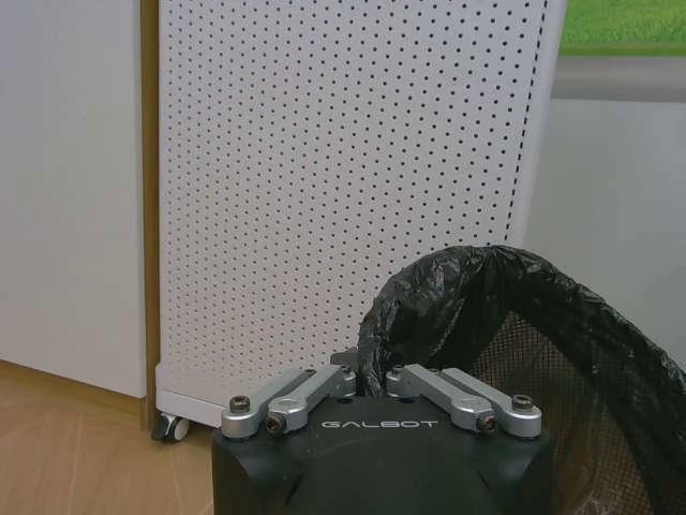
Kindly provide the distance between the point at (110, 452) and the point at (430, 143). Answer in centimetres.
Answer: Straight line: 70 centimetres.
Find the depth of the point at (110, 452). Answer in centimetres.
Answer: The depth is 71 centimetres.
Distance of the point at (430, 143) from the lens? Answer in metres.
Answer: 0.52 metres or so.
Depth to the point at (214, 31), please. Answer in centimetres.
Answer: The depth is 58 centimetres.
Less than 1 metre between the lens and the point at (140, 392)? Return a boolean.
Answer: true
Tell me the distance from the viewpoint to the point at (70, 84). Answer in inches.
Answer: Approximately 26 inches.
